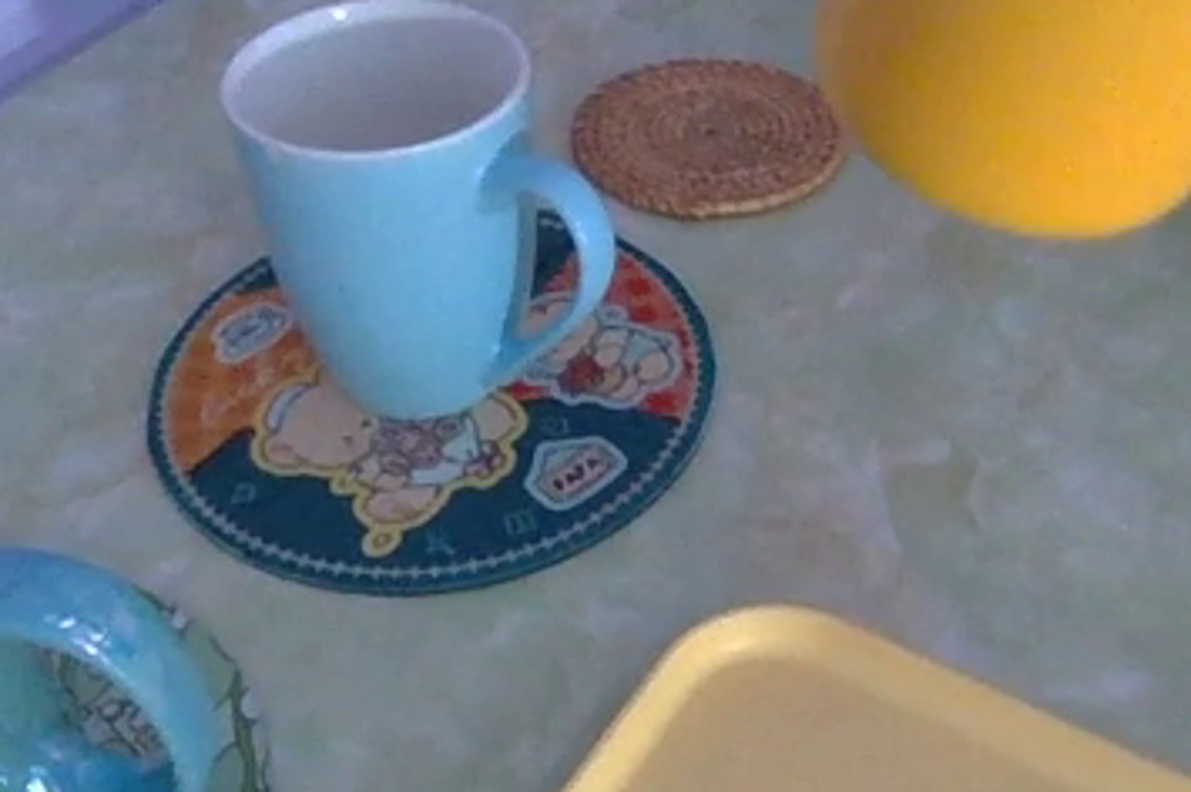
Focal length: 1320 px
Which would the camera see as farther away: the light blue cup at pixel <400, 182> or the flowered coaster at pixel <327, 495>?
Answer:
the flowered coaster
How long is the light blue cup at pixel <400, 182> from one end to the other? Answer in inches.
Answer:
4.7 in
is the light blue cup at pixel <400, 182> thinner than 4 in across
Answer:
yes
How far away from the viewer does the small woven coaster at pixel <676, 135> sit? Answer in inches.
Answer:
20.3 in
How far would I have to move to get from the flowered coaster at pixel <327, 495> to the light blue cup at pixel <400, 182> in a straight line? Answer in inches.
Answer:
4.1 in
